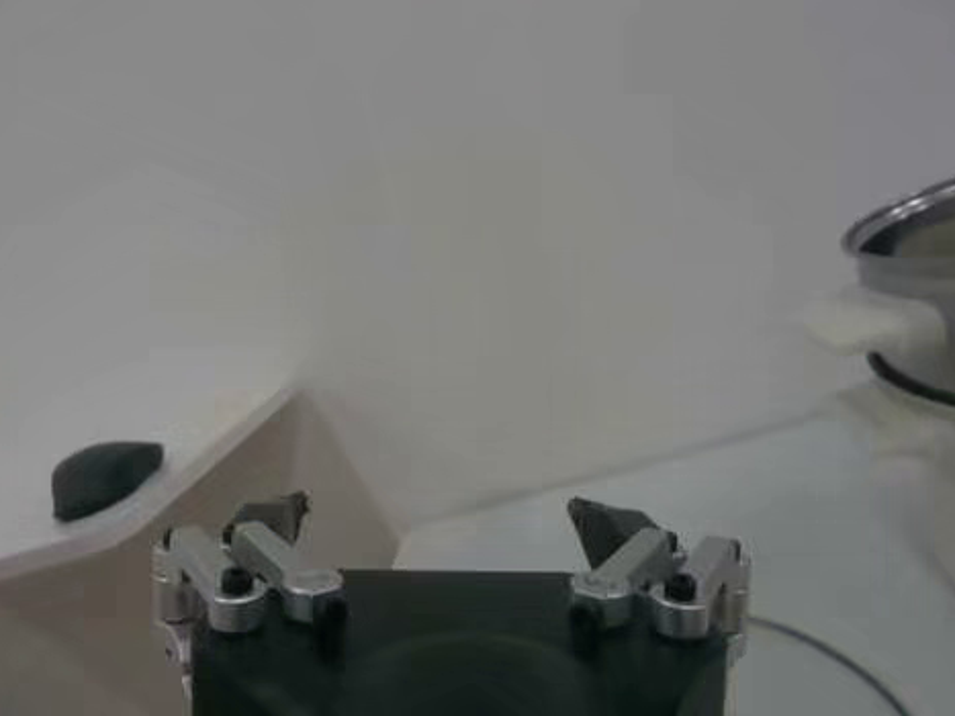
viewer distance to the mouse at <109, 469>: 49 cm
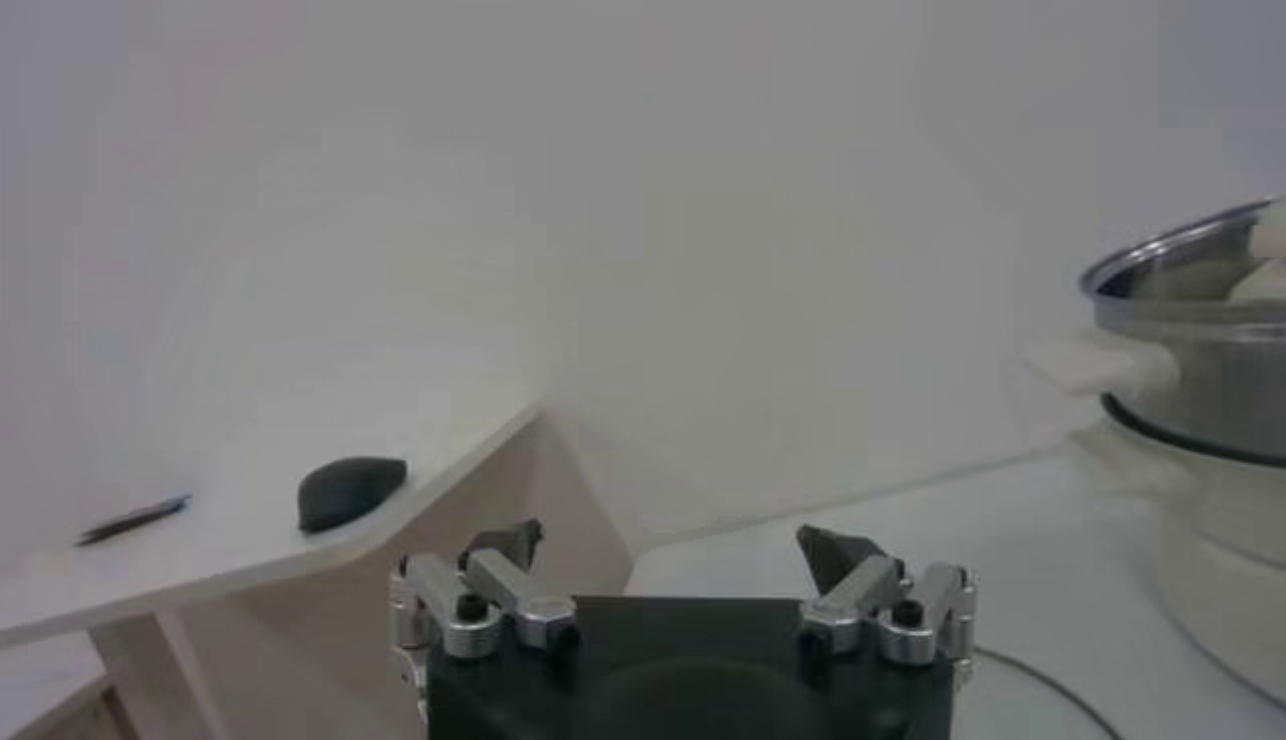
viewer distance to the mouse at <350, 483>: 49 cm
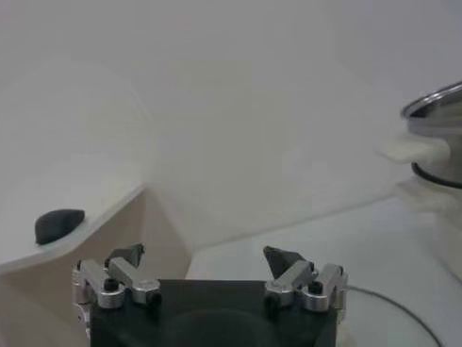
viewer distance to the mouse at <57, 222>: 49 cm
